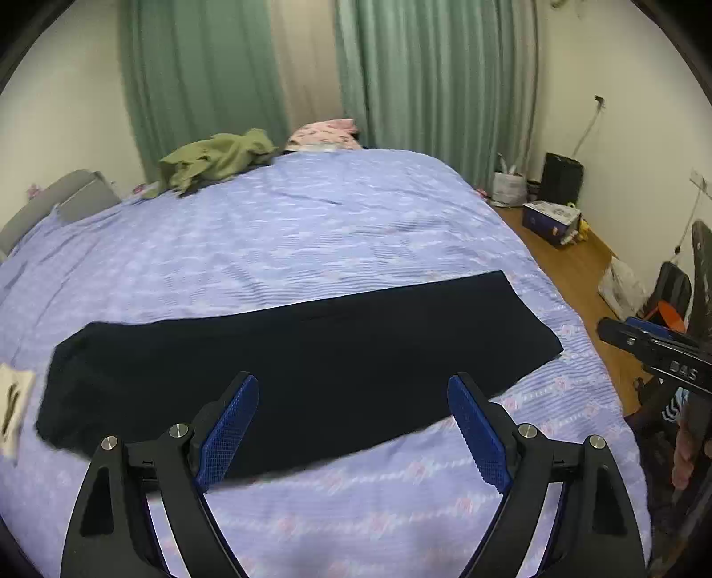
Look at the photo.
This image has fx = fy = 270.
Q1. Give me the depth of the dark pants seen at column 289, row 369. Give it in cm.
A1. 31.2 cm

Q2. Need depth of the wide bed seen at column 311, row 231 from the camera. Give it in cm.
A2. 55.7 cm

Q3. Work out which of point column 472, row 159 and point column 309, row 279 is closer to the camera.
A3. point column 309, row 279

Q4. When you look at this picture and think about how far things are from the camera, which would you say is nearer, point column 434, row 250 or point column 469, row 501?
A4. point column 469, row 501

Q5. From the viewpoint of this shot, is point column 352, row 343 under 50 cm away? (yes/no)
A5. yes

